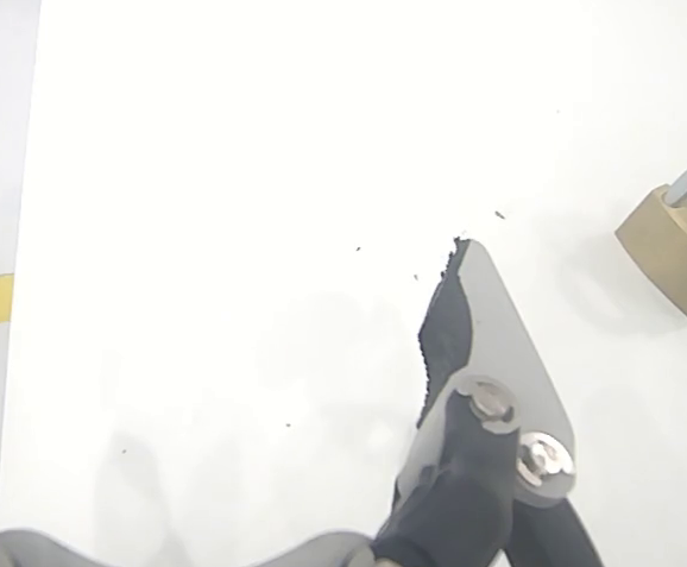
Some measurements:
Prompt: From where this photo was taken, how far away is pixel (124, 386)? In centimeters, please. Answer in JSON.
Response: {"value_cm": 22.3}

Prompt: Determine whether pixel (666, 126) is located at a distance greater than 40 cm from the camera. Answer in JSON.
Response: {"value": false}

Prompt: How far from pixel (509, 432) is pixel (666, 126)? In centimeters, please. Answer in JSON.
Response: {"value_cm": 25.0}

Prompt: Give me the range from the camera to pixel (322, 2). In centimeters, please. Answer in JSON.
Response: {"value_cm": 32.4}

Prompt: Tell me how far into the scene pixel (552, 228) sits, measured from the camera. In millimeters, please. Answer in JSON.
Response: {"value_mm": 264}

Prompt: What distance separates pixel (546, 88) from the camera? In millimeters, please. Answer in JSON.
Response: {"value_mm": 298}

